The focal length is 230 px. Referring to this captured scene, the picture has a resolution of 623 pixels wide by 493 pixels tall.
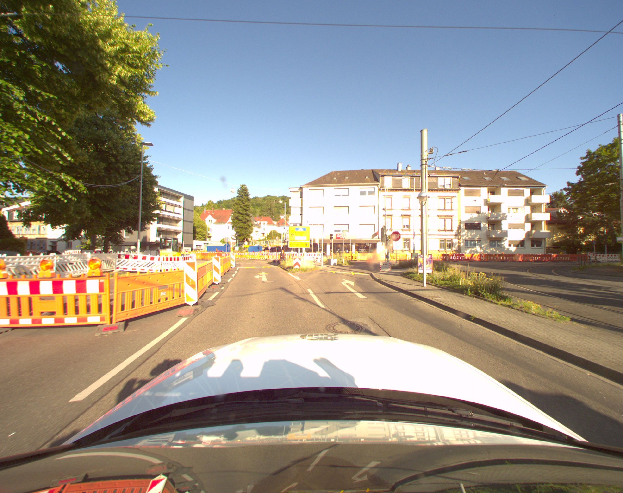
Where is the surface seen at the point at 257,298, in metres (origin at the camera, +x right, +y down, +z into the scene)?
(-1.91, 1.72, 7.61)

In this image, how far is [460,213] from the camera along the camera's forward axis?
37872 millimetres

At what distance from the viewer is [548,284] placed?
444 inches

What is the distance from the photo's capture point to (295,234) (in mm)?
18867

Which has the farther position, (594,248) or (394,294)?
(594,248)

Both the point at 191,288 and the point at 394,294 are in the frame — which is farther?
the point at 394,294

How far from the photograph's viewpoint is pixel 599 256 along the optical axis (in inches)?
1417

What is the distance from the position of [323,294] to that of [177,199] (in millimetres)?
55896

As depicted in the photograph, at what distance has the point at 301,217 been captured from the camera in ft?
132

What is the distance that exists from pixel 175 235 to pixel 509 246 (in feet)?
212

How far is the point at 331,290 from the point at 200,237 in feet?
239

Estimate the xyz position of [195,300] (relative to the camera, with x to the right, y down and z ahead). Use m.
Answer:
(-3.13, 1.43, 6.09)

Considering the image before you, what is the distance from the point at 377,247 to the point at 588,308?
31187 mm

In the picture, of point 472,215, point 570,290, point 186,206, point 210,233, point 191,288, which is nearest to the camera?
point 191,288

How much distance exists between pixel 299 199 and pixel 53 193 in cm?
3432

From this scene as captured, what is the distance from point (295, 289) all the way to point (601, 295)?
11214 mm

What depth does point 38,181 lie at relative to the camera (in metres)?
6.54

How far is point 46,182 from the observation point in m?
8.17

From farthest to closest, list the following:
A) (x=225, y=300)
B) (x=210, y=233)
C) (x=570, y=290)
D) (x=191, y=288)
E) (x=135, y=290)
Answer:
(x=210, y=233)
(x=570, y=290)
(x=225, y=300)
(x=191, y=288)
(x=135, y=290)

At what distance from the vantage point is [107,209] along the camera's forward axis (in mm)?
15120

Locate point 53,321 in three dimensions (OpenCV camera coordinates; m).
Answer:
(-5.30, 1.53, 4.72)

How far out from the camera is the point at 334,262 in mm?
22522
